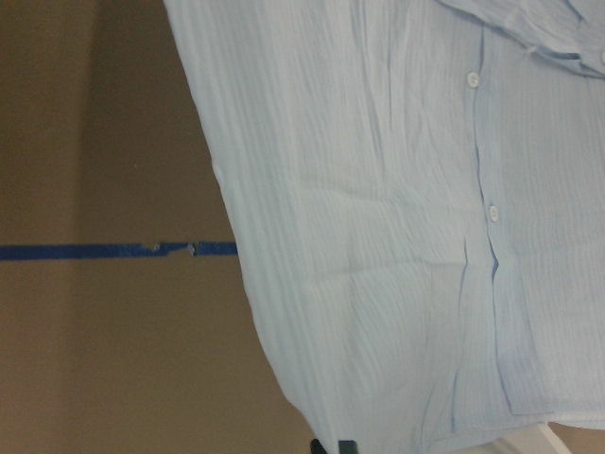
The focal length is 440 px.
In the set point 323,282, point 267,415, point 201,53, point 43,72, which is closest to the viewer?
point 201,53

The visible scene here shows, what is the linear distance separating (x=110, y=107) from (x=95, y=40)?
0.041 m

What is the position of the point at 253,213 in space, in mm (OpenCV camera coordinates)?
(-22, -7, 194)

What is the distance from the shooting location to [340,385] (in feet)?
0.653

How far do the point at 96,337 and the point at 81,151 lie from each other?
0.403 ft

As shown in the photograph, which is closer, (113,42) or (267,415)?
(113,42)

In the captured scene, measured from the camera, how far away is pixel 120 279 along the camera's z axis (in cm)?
29.3

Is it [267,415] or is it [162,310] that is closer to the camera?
[162,310]

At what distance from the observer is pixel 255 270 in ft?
0.612

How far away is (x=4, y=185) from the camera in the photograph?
27.3cm

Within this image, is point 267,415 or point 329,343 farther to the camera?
point 267,415

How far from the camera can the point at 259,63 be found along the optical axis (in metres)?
0.218

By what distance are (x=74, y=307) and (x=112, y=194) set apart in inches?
3.08

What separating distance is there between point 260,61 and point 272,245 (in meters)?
0.095

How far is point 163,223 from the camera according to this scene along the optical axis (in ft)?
1.012

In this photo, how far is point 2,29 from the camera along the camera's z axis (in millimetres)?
257

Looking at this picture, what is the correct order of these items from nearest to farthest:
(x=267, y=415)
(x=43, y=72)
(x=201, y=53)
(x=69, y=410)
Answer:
(x=201, y=53) → (x=43, y=72) → (x=69, y=410) → (x=267, y=415)

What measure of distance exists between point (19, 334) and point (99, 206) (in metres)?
0.095

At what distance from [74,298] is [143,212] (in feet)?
0.232

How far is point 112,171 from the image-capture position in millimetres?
293

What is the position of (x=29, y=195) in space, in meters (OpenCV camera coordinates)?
(-0.174, -0.022, 0.279)

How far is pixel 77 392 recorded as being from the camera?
11.64 inches

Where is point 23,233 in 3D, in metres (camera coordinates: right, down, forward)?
(-0.179, 0.002, 0.281)
